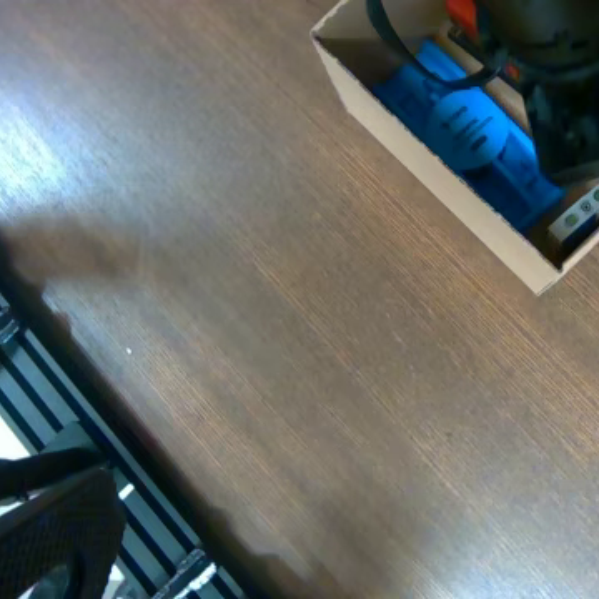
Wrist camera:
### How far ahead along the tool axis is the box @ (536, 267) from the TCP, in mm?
196 millimetres.

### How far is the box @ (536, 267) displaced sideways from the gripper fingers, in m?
Right: 0.081 metres.

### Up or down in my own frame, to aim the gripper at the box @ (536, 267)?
Down.

